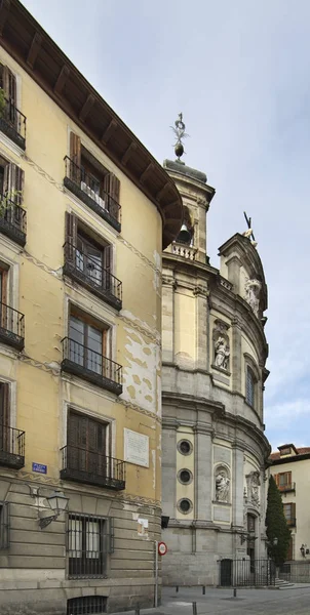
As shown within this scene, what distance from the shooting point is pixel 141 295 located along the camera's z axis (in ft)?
88.8

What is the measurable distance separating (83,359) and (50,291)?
2585 mm

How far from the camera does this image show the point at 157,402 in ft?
88.5

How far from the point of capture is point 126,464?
24.2 meters

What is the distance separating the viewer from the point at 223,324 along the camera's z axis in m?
44.8

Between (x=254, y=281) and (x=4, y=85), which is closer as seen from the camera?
(x=4, y=85)

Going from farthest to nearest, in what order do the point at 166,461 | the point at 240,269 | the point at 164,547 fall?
the point at 240,269 > the point at 166,461 > the point at 164,547

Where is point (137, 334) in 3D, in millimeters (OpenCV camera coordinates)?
(-620, 939, 26328)

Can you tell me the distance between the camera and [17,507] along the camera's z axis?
19.1 metres

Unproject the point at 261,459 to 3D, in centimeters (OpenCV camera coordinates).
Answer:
(723, 1037, 5188)

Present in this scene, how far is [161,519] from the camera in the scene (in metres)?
27.1

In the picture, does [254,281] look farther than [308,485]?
No

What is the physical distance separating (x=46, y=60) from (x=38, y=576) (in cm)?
1472

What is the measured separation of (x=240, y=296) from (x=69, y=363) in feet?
84.3

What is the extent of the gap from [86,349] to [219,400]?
68.4ft

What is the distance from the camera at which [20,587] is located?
61.6 ft

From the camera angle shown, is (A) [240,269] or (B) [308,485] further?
(B) [308,485]

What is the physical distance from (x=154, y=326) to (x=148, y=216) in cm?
425

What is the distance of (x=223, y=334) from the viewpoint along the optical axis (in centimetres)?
4475

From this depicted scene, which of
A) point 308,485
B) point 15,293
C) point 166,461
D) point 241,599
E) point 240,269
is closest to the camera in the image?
point 15,293

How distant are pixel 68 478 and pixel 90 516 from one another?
1.88 m

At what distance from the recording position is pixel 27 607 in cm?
1884

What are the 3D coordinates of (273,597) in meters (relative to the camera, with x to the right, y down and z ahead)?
(4.93, 12.06, 31.72)
